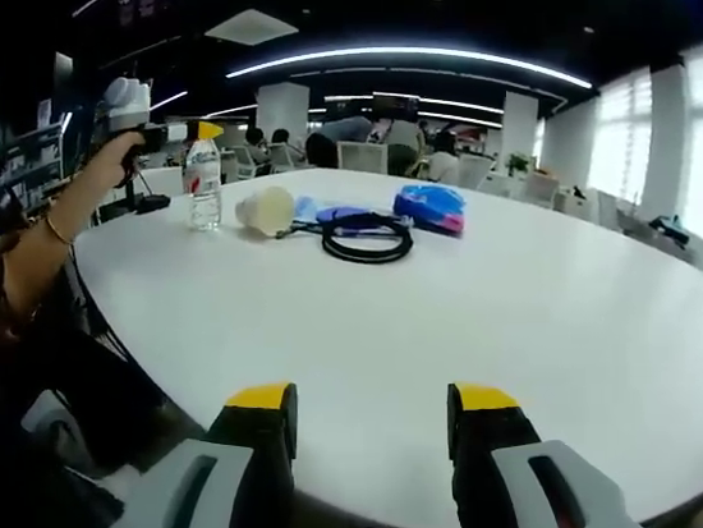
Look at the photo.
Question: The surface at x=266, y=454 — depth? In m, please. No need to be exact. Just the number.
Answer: 0.06

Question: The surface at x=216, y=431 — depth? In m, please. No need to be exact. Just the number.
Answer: 0.07

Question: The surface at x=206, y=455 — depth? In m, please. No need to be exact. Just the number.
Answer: 0.06

